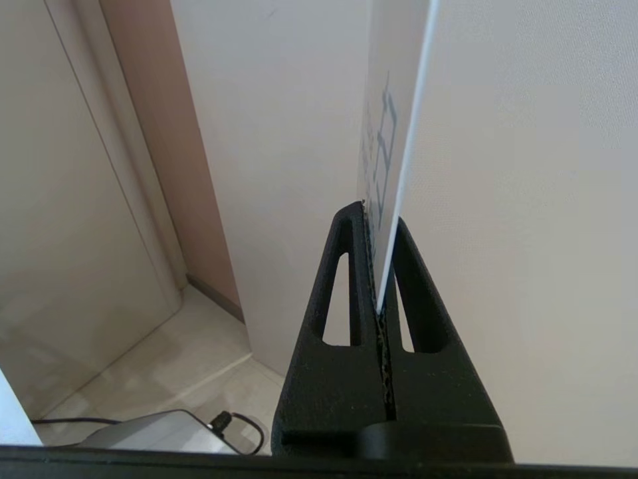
### Tell me the distance from the viewpoint to the surface at column 449, row 218. [centimetres]
47.3

### Let me know whether the surface at column 191, row 185 is farther from the camera than 73 centimetres.
Yes

### Which one is more distant from the lens: the surface at column 50, row 176 or the surface at column 549, row 245?
surface at column 50, row 176

